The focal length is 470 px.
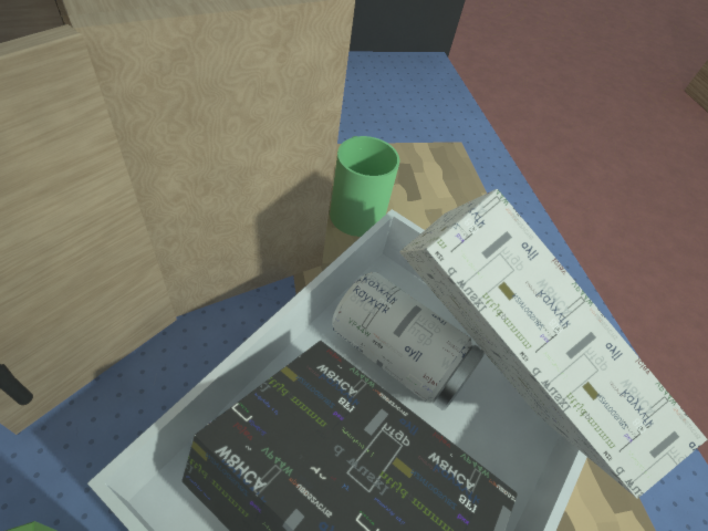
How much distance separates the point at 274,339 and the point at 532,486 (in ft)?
0.96

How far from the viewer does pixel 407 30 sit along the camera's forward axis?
3.012 ft

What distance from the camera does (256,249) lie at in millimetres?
502

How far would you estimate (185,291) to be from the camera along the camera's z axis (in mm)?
496

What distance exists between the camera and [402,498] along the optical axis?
1.143ft

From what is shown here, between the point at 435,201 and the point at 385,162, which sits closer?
the point at 385,162

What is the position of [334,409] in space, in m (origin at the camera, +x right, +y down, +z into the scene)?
(-0.016, 0.122, 0.393)

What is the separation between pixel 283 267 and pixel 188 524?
27.5 centimetres

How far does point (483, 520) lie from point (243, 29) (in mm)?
399

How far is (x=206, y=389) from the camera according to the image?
40.4 centimetres

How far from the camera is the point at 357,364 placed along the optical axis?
0.51m

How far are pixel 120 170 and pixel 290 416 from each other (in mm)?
227

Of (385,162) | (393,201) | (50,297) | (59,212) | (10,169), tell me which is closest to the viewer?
(10,169)

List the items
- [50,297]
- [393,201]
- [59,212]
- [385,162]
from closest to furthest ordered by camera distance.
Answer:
[59,212] < [50,297] < [385,162] < [393,201]

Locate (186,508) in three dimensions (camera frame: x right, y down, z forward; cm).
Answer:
(-14.7, 21.3, 40.8)

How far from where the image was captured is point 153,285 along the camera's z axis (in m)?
0.45

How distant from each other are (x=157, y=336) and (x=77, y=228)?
0.19 metres

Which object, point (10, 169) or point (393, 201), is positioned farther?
point (393, 201)

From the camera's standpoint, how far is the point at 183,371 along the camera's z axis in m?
0.49

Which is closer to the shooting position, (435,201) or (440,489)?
(440,489)

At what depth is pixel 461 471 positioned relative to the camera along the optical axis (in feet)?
1.27

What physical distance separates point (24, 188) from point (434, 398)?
0.38m

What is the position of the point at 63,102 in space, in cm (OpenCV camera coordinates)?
(-17.5, -9.8, 28.1)
